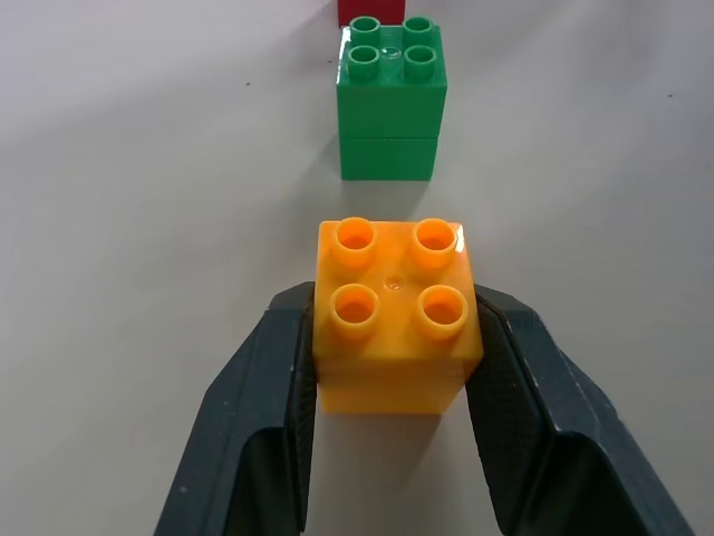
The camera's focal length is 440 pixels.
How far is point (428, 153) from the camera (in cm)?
14.4
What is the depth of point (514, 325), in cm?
7.4
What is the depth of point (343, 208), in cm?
14.8
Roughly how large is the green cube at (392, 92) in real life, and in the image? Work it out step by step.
Real size ≈ 3.6 cm
Edge pixels: (392, 26), (392, 137)
Apparent size = 137 - 26 = 111 px
